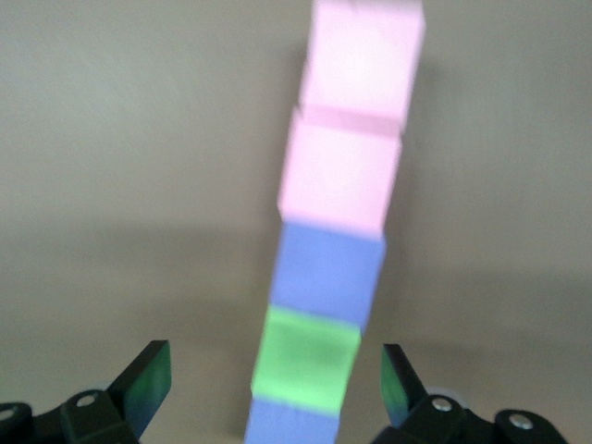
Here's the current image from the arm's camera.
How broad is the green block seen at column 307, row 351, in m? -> 0.058 metres
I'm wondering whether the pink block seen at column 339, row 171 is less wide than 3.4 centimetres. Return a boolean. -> False
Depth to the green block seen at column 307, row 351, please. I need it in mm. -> 223 millimetres
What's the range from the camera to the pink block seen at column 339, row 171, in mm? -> 204 millimetres
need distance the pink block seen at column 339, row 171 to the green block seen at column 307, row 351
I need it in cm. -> 11.2 centimetres
